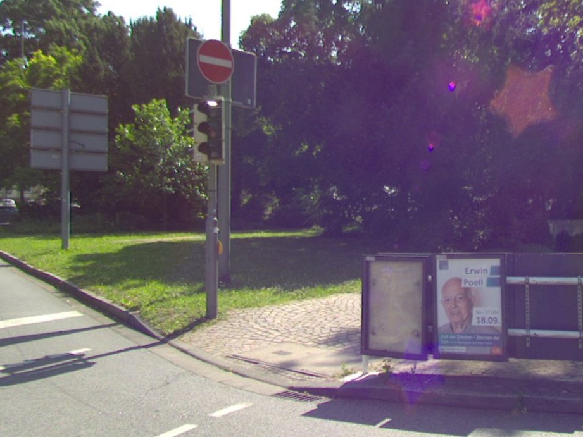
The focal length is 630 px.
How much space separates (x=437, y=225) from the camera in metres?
18.3

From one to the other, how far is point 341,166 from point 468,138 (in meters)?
3.60

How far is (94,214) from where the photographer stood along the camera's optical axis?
35.0 meters

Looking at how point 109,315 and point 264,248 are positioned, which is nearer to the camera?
point 109,315

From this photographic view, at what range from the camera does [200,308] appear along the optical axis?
9.74m

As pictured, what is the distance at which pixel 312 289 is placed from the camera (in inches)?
431

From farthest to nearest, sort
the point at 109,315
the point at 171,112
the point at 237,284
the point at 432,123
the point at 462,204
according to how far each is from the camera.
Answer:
1. the point at 171,112
2. the point at 462,204
3. the point at 432,123
4. the point at 237,284
5. the point at 109,315

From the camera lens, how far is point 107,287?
12.9 m

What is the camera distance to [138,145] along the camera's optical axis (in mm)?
30699

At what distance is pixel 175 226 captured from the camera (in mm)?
34348

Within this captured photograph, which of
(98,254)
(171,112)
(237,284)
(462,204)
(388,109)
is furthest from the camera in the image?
(171,112)

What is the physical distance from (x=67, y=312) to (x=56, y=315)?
1.15 feet

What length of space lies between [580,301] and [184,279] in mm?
9712

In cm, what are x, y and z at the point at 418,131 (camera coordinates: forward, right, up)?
(1583, 327, 218)

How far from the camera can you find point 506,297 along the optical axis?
528 cm

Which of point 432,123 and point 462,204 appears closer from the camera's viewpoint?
point 432,123

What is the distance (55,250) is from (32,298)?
10.2m

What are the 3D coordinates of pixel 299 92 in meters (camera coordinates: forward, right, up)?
(19.22, 0.29, 3.70)

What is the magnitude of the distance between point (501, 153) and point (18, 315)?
1138 centimetres

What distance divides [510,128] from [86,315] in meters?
12.4

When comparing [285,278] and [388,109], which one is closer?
[285,278]

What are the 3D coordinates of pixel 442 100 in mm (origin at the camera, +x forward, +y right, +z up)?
(16090, 3958, 3013)

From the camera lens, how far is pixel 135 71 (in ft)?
116
